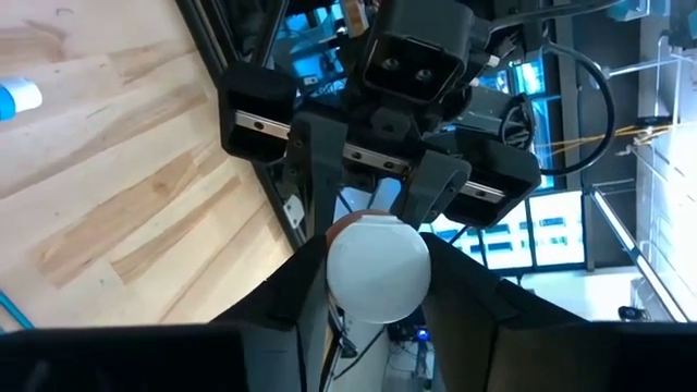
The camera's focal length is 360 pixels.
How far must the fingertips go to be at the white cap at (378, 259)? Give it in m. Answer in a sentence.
The Euclidean distance from the gripper fingertips to the white cap at (378, 259) is 0.019 metres.

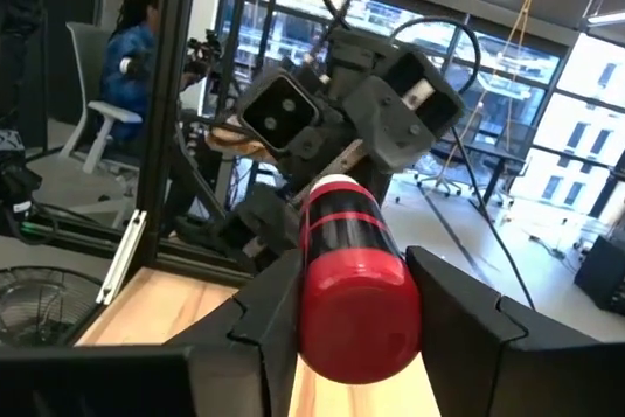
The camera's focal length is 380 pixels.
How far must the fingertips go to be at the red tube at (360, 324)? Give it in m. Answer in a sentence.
The Euclidean distance from the gripper fingertips to the red tube is 0.024 metres.

